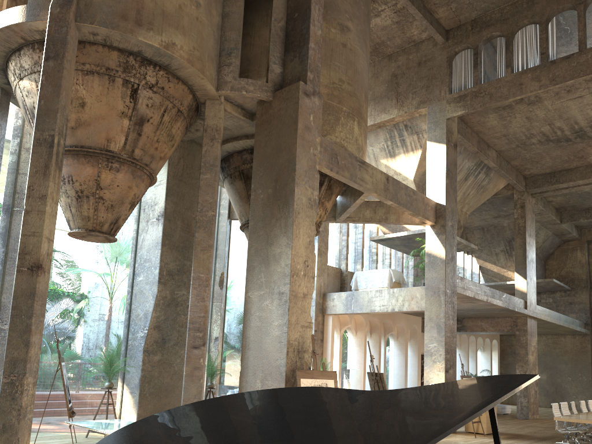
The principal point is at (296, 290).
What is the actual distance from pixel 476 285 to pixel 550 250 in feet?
45.0

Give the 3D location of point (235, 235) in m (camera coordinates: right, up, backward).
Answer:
(-6.93, 6.39, -58.30)

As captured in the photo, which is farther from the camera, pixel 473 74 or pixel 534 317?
pixel 534 317

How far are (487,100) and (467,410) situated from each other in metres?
14.3

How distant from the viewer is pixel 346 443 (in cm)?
131

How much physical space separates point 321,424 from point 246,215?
10828 mm

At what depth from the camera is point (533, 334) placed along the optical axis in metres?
19.7

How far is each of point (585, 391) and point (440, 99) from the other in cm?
1851

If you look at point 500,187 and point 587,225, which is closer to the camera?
point 500,187

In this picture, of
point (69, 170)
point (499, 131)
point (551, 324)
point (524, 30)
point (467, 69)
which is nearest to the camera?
point (69, 170)

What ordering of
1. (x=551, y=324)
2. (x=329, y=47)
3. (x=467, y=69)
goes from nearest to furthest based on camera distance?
(x=329, y=47), (x=467, y=69), (x=551, y=324)

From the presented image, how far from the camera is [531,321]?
64.3 ft

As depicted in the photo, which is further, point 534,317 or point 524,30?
point 534,317

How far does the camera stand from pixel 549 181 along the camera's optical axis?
1947 centimetres

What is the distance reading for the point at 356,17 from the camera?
473 inches

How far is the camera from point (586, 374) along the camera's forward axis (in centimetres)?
2578

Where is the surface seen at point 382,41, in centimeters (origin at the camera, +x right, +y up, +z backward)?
(266, 766, -1565)

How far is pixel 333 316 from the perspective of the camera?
671 inches

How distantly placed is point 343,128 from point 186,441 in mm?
10751

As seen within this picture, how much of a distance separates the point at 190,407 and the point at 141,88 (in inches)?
300

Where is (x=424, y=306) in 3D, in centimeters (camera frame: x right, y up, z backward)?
(369, -44, -1464)

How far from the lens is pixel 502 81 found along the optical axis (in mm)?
13580

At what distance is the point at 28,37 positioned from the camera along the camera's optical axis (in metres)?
7.73
